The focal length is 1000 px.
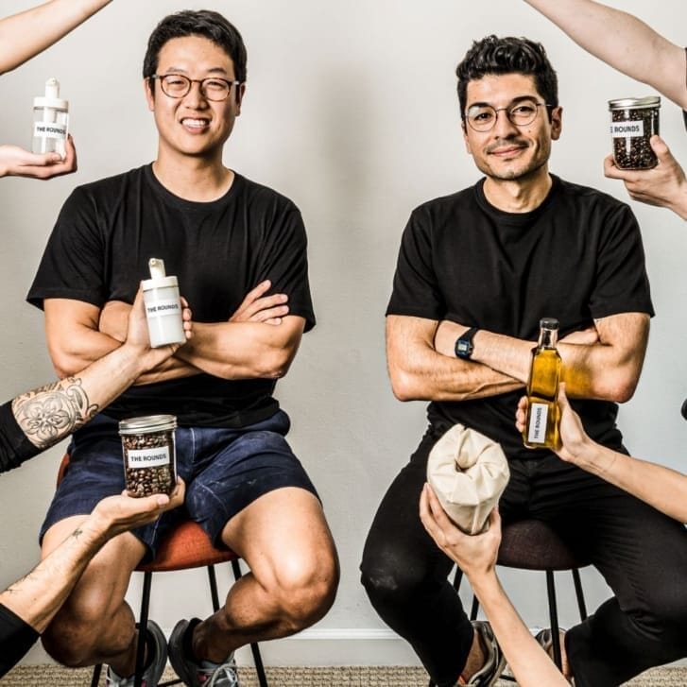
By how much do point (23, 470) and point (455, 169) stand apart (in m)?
1.45

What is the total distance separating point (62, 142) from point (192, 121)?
370mm

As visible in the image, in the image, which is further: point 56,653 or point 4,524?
point 4,524

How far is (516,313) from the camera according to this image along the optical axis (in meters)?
2.29

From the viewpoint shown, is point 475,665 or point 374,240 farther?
point 374,240

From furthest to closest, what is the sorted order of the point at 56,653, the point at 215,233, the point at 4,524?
the point at 4,524 > the point at 215,233 > the point at 56,653

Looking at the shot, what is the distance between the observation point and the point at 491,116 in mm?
2303

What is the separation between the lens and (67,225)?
2.29m

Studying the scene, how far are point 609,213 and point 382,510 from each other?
0.86 m

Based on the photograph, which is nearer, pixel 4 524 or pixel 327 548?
pixel 327 548

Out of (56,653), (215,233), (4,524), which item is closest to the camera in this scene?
(56,653)

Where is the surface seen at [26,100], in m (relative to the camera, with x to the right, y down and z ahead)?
(-0.85, -0.65, 2.69)

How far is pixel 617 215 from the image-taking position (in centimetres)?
231

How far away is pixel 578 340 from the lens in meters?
2.22

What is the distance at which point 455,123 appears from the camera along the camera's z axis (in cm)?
268

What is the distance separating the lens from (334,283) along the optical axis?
2748 mm

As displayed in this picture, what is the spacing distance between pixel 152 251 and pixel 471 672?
3.92ft

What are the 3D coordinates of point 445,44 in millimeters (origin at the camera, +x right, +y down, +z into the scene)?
(271, -792, 2658)

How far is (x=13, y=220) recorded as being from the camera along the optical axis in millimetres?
2721

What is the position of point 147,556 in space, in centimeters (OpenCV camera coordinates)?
(-40, 43, 205)

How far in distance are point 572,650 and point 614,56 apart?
123 cm

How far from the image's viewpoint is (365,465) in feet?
9.22

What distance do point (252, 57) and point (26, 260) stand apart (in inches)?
32.4
